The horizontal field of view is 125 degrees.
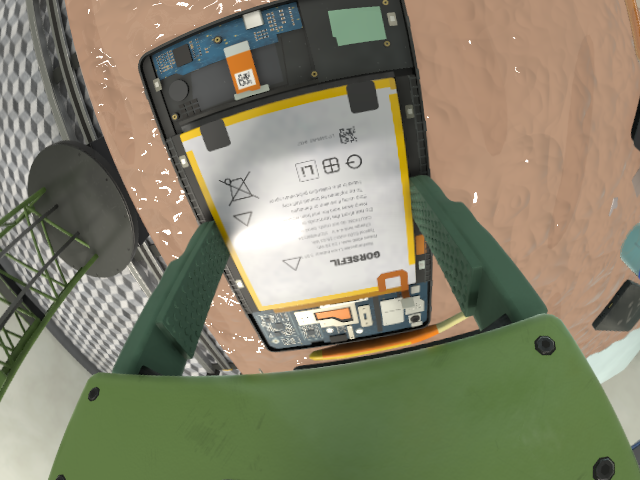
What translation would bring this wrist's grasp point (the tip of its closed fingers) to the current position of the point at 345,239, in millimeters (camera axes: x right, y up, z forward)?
(16, -11, 4)

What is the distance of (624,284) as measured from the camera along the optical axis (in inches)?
7.67

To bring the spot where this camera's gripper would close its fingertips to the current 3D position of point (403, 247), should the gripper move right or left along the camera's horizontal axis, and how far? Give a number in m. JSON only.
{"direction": "right", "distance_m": 0.048}

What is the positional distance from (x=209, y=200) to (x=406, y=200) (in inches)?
3.79

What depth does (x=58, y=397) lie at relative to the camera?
125.6 cm

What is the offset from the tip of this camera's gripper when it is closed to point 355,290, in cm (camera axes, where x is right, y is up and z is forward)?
(2.4, -4.1, 2.4)

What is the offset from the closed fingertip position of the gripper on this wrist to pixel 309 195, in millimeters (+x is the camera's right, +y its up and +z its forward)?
(-2, 9, -9)

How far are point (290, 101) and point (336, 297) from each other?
0.366ft

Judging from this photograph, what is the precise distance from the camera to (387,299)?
18.2cm

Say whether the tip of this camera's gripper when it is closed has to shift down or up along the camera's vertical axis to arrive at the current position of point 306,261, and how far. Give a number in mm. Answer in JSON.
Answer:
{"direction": "down", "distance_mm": 23}

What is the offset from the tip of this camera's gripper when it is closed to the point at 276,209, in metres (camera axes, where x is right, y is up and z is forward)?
(-0.018, 0.003, -0.006)

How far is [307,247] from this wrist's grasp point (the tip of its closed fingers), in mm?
17

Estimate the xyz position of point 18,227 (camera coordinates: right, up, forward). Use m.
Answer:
(-1.659, 0.069, 1.006)

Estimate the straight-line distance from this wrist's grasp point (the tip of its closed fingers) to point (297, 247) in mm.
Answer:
19

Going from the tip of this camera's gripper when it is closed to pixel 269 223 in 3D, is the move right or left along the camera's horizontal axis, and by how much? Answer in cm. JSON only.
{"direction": "left", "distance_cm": 2.2}

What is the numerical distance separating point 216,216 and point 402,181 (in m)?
0.093

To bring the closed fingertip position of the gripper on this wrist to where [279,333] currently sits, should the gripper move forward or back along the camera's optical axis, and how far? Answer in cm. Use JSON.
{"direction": "forward", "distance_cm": 5.3}

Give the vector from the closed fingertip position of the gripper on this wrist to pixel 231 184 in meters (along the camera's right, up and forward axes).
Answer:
(-0.038, 0.014, -0.013)

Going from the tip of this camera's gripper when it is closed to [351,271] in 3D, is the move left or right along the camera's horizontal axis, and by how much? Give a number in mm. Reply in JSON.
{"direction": "right", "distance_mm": 21}

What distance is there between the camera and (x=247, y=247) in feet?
0.499
